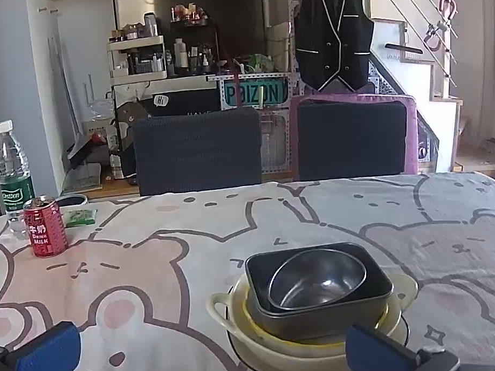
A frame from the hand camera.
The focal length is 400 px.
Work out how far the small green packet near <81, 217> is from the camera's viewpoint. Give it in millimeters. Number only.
795

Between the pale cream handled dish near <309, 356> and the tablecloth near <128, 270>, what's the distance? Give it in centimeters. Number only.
34.9

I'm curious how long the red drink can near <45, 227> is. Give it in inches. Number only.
4.1

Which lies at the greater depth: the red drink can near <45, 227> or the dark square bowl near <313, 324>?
red drink can

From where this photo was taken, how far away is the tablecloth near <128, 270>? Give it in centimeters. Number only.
61.3

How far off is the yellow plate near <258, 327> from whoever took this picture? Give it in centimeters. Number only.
37.7

